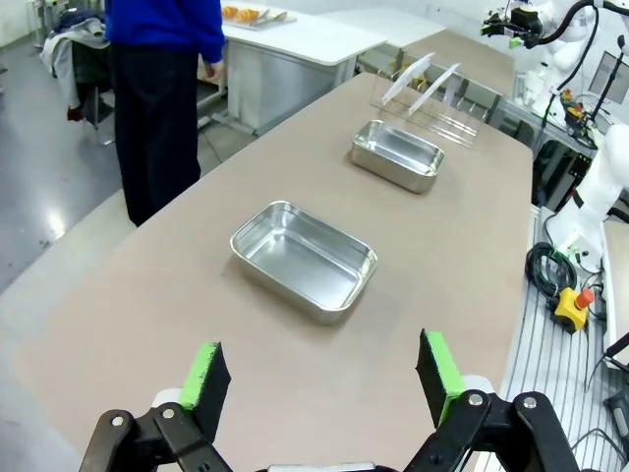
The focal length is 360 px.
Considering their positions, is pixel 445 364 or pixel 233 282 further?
pixel 233 282

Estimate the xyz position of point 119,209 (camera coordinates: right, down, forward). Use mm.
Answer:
(-1027, -165, 1684)

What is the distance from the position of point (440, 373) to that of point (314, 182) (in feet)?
1.882

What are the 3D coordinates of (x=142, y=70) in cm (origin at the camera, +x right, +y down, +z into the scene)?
(-53.6, -53.4, 93.7)

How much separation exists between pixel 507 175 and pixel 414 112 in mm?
311

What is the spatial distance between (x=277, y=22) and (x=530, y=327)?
5.004 ft

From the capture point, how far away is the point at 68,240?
1.509 metres

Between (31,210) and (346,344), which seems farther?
(31,210)

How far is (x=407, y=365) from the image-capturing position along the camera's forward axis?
44.2cm

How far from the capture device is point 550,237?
2.787 feet

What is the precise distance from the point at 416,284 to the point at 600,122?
224.9cm

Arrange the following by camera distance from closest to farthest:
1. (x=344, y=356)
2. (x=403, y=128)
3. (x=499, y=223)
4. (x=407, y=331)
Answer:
1. (x=344, y=356)
2. (x=407, y=331)
3. (x=499, y=223)
4. (x=403, y=128)

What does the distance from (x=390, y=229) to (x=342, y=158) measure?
0.205 m

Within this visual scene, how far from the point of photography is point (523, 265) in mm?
600

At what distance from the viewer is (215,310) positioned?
456 mm

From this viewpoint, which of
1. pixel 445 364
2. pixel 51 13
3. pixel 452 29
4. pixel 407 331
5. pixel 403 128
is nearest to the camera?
pixel 445 364

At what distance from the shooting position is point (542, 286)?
29.11 inches

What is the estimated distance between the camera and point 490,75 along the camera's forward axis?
1.818m

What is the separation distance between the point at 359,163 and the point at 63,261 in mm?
1516

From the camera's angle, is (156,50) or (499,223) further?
(156,50)

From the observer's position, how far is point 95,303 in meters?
0.428

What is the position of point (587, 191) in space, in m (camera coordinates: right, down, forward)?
(0.704, -0.129, 0.725)

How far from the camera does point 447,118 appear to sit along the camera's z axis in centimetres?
94.3
